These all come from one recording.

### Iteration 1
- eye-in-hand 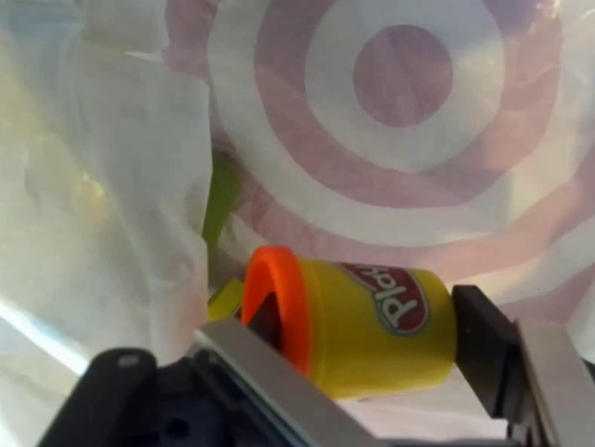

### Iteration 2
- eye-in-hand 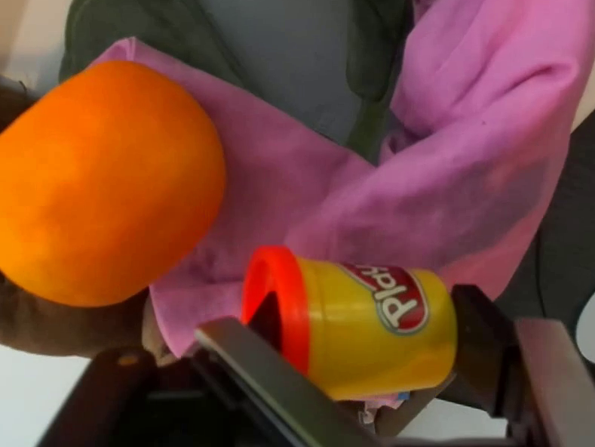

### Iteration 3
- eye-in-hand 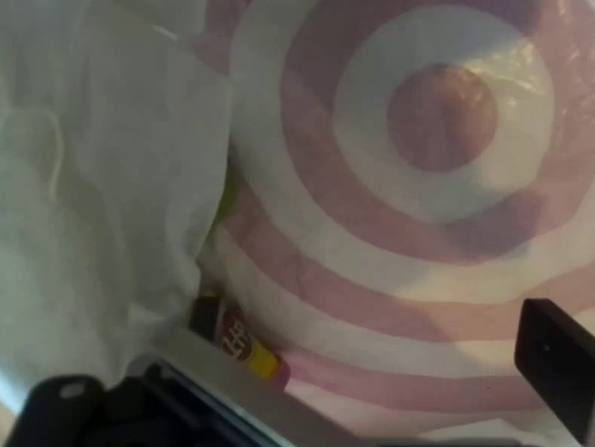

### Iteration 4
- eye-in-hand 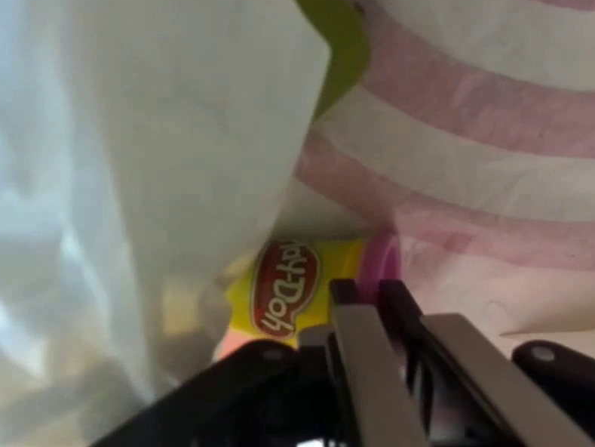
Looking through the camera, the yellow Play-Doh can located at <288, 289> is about 18 cm away.
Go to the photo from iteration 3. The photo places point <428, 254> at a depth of 25 cm.
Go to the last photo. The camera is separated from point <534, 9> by 15 cm.
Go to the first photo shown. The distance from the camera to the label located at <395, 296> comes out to 16 cm.
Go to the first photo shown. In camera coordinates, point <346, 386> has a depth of 15 cm.
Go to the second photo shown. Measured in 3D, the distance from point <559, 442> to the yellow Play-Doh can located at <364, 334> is 6 cm.
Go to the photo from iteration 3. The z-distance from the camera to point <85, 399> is 10 cm.
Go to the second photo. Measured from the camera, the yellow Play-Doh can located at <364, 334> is 14 cm away.
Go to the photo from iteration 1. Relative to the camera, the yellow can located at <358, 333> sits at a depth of 15 cm.
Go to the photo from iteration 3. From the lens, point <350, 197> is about 25 cm away.
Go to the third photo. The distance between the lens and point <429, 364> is 27 cm.
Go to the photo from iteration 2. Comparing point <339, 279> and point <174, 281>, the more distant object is point <174, 281>.
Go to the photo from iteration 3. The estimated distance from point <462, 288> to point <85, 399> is 20 cm.
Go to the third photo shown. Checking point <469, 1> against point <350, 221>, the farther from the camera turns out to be point <350, 221>.
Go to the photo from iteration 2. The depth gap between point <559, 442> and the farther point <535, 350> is 3 cm.
